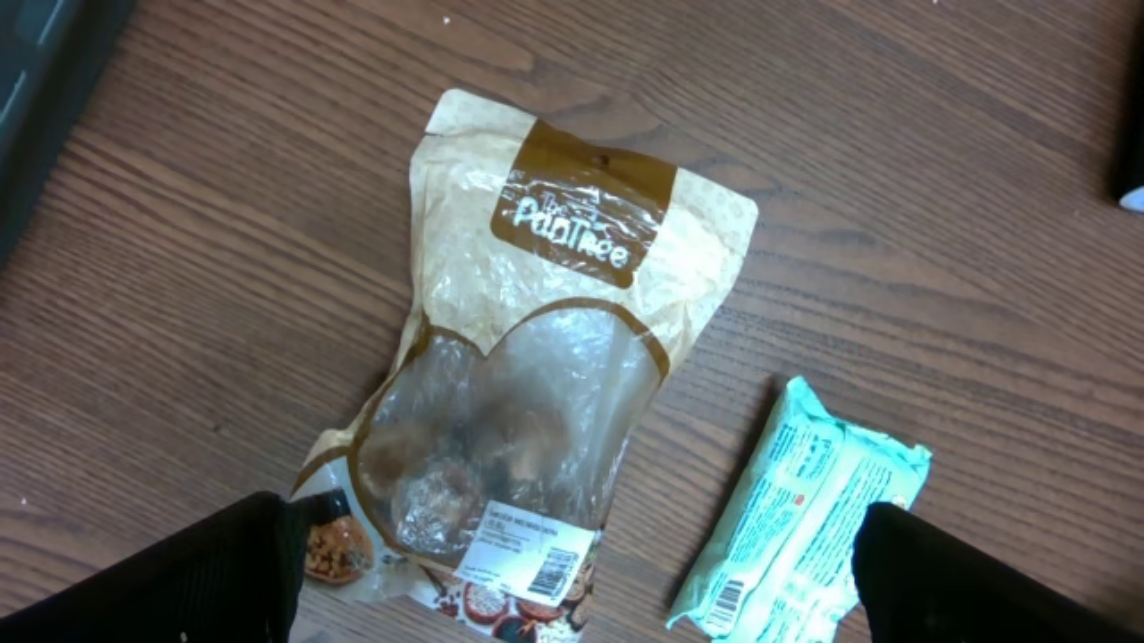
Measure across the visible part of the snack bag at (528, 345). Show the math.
Actual size ≈ 20.8 cm
Endpoints: (434, 608), (599, 149)
Apparent size = √((599 - 434)² + (608 - 149)²) = 488 px
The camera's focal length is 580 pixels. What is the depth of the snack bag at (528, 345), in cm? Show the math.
Distance = focal length · actual size / apparent size = 580 · 20.8 / 488 = 24.7 cm
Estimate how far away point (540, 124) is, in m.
0.264
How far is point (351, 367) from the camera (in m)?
0.265
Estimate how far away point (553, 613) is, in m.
0.252
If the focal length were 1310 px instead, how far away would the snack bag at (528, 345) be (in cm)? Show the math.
Distance = focal length · actual size / apparent size = 1310 · 20.8 / 488 = 55.8 cm
